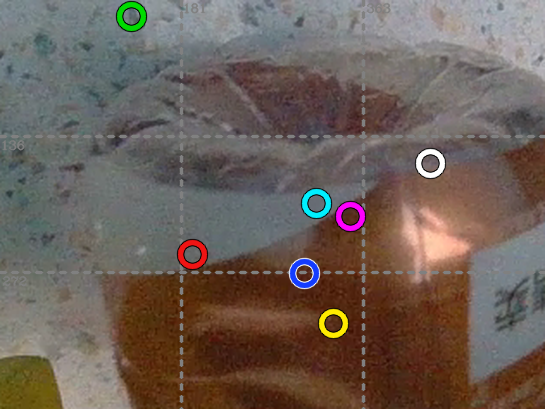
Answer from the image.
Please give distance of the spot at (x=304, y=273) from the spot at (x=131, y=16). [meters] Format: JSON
{"answer_m": 0.061}
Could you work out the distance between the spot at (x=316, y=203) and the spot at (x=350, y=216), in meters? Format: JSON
{"answer_m": 0.004}
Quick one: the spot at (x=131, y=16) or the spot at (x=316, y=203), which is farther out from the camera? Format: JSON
{"answer": "spot at (x=131, y=16)"}
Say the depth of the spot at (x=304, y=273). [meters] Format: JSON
{"answer_m": 0.066}
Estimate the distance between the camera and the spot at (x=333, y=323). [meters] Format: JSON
{"answer_m": 0.067}
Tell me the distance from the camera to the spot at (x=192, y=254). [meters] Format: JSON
{"answer_m": 0.070}
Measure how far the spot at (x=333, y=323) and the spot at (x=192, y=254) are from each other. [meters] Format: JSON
{"answer_m": 0.016}
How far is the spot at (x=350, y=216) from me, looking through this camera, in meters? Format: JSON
{"answer_m": 0.064}
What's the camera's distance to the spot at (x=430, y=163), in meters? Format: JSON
{"answer_m": 0.067}
